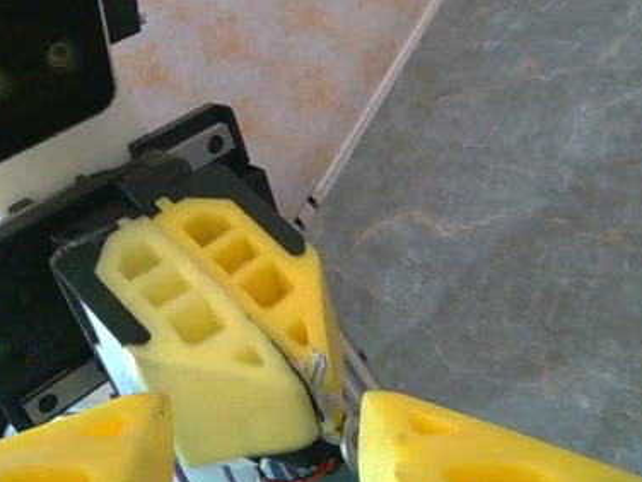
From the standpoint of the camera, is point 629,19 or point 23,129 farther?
point 629,19

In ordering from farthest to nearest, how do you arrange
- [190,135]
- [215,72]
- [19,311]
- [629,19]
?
[215,72] → [629,19] → [190,135] → [19,311]

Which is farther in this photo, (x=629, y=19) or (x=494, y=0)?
(x=494, y=0)

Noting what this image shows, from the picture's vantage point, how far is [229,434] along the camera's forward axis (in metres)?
0.141

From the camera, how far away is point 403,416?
0.085 metres

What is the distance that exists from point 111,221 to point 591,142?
389 mm

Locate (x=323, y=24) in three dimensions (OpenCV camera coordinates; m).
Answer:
(0.003, -0.247, 0.746)

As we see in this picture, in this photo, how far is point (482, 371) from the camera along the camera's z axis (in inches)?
18.64

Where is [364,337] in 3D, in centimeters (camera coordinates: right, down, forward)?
(3.6, 8.1, 58.7)

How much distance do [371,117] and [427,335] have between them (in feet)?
0.903

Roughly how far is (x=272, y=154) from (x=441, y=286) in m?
0.332

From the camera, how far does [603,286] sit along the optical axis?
42.2 cm

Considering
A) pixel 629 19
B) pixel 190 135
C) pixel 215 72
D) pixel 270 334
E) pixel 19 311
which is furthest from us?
pixel 215 72

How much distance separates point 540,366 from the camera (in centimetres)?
43.8

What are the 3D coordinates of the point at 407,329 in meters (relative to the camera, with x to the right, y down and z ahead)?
(0.067, 0.069, 0.549)

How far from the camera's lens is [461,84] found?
60.5 centimetres

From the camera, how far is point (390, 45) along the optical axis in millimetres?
786

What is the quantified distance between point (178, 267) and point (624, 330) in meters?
0.327

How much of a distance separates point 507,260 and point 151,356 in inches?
15.35

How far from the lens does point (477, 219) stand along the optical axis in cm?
52.9

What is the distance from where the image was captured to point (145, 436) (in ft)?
0.255

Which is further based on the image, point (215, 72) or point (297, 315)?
point (215, 72)
